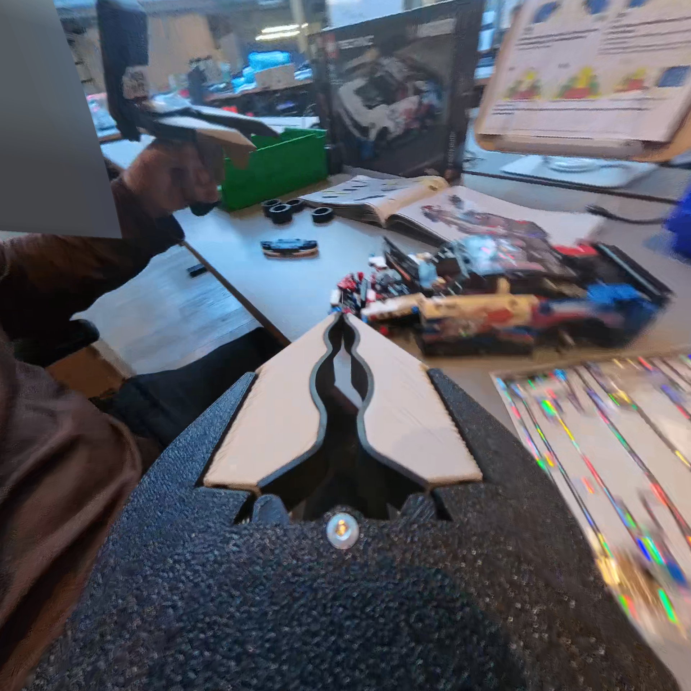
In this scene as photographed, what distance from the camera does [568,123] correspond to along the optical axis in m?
0.482

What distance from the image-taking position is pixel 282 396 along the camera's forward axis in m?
0.086

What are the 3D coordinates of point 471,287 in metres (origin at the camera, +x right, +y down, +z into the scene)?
(0.115, -0.053, 0.265)

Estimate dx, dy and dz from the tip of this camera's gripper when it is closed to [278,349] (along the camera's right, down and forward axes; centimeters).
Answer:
(-12.5, 2.2, 38.7)

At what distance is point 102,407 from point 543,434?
1.715ft

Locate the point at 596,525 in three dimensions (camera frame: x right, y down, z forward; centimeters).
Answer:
(14.9, 10.8, 17.3)

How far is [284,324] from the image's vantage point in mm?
350

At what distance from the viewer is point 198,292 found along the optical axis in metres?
1.824

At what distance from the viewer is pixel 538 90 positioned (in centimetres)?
50.6

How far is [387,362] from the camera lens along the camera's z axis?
0.101 meters

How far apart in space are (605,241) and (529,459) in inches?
18.63

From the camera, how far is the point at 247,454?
6.9 centimetres

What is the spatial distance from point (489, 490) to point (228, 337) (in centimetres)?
151.8

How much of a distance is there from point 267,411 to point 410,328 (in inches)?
9.96

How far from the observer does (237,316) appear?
1.577 meters

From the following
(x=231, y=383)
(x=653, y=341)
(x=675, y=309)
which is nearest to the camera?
(x=653, y=341)

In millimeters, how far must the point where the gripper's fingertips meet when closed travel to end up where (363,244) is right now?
357

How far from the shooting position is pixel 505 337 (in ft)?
0.868

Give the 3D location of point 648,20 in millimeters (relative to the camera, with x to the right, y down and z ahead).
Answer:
(432, -464, 413)

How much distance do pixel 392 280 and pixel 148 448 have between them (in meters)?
0.341

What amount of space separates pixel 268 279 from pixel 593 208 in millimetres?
511

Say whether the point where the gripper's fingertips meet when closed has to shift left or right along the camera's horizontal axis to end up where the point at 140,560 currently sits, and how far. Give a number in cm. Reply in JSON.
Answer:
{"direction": "left", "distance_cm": 3.6}

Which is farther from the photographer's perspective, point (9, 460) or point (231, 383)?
point (231, 383)

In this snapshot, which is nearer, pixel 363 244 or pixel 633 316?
pixel 633 316

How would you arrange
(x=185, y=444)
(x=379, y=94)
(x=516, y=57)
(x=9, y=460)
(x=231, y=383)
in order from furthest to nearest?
(x=379, y=94)
(x=516, y=57)
(x=231, y=383)
(x=9, y=460)
(x=185, y=444)

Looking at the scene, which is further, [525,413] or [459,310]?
[459,310]

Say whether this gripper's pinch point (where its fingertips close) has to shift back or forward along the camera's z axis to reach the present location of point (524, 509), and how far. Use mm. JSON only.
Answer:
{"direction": "back", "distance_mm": 94}
